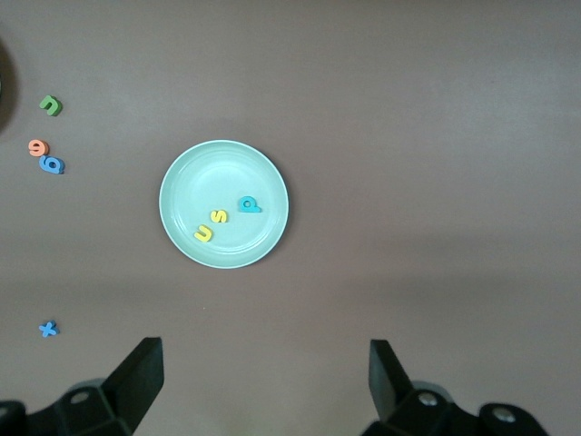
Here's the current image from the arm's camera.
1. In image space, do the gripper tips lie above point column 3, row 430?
yes
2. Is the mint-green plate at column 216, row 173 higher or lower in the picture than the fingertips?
higher
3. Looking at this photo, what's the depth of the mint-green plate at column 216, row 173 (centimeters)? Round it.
55 cm
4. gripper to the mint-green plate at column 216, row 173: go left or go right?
left
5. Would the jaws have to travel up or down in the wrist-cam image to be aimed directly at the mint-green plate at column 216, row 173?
up
